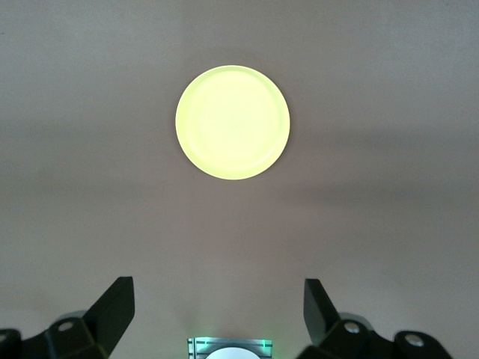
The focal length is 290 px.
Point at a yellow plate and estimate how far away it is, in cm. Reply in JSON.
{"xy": [232, 111], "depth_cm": 47.4}
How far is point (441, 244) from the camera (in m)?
0.56
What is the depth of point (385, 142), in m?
0.49
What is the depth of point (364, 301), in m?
0.61
